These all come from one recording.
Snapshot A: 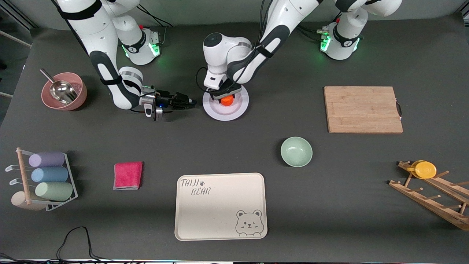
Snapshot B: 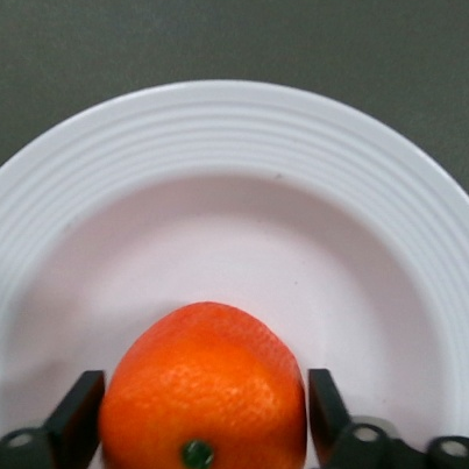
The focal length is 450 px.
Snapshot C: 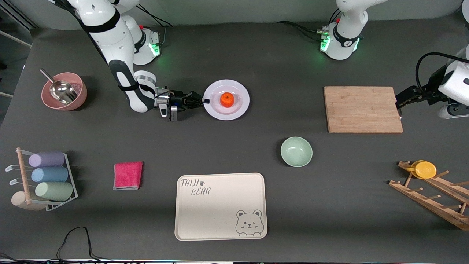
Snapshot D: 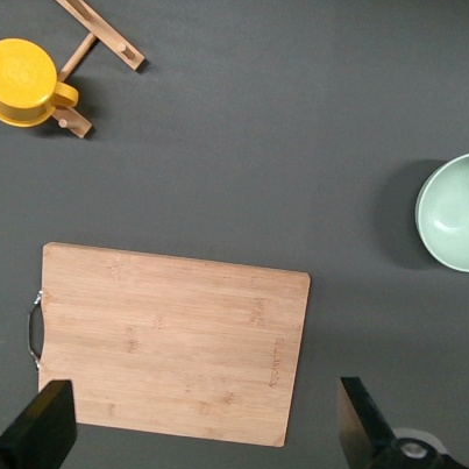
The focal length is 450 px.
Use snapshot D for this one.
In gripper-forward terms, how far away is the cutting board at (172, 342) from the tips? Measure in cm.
Approximately 40.2 centimeters

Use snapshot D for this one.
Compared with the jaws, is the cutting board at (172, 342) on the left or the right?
Left

